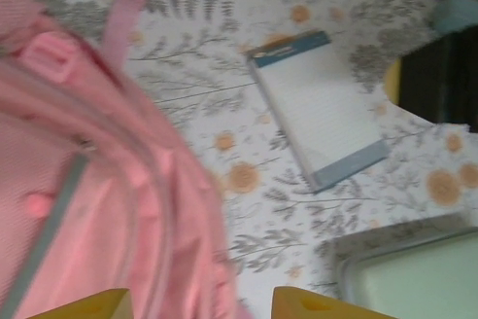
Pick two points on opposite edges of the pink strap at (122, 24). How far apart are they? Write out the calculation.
Actual size: about 2.5 cm
Edge pixels: (106, 19), (132, 28)
Size in the image = sqrt((132 - 106)^2 + (28 - 19)^2) = 28 px
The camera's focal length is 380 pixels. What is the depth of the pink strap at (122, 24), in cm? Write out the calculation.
Distance = focal length * actual size / size in the image = 380 * 2.5 / 28 = 33.9 cm
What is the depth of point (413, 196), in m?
0.39
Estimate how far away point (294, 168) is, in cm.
36.8
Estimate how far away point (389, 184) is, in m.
0.39
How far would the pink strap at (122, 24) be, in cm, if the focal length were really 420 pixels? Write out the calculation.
Distance = focal length * actual size / size in the image = 420 * 2.5 / 28 = 37.5 cm
